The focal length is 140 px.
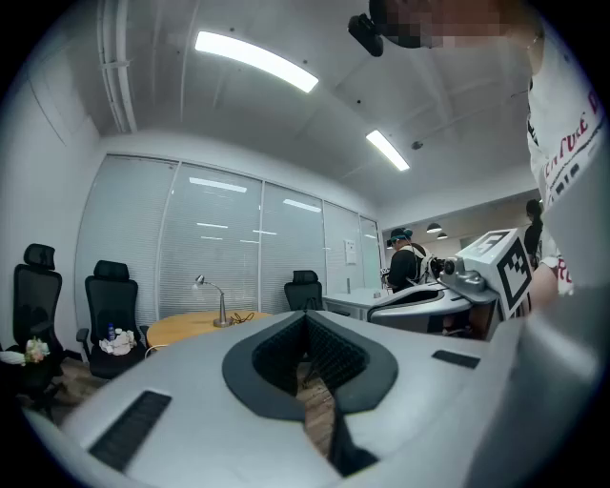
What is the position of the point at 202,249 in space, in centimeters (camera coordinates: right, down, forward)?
(-107.2, 7.5, 133.9)

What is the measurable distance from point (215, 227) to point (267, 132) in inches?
75.91

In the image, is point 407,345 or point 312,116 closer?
point 407,345

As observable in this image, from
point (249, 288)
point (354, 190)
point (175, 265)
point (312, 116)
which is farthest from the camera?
point (354, 190)

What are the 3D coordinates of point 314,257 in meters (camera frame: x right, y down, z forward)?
(0.156, 0.240, 2.181)

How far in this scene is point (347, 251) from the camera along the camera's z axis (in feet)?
8.861

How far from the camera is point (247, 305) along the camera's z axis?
1499 millimetres

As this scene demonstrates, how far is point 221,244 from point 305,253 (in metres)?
1.140

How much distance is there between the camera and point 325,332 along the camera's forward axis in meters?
0.082

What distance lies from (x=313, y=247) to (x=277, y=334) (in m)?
2.144

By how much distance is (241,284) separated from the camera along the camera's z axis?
1515mm

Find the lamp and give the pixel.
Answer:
[220, 308]

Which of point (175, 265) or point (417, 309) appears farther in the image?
point (175, 265)

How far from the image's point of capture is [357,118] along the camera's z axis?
1.993 metres

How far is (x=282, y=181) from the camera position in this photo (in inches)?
83.85

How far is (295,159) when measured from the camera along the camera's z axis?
237.8cm

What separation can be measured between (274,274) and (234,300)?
0.566 meters

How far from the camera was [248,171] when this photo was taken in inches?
71.62
